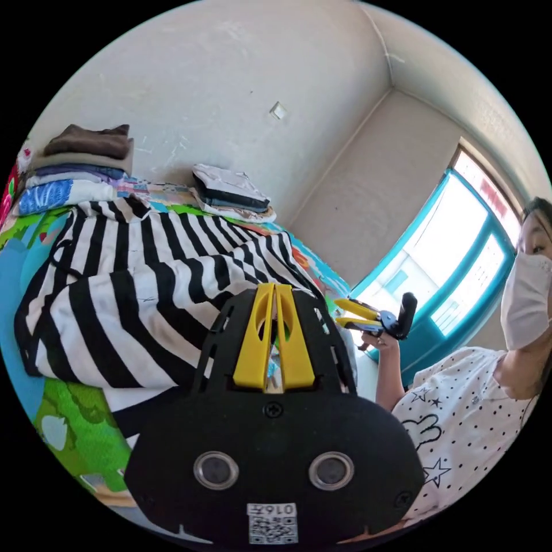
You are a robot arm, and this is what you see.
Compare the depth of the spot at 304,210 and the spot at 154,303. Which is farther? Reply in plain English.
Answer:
The spot at 304,210 is further.
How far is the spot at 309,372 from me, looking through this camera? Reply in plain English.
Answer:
6.2 cm or so.
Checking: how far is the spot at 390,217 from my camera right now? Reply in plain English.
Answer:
About 147.8 cm from the camera.
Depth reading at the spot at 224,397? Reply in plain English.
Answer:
The depth is 4.7 cm.
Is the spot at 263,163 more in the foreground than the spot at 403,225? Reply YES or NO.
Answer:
YES
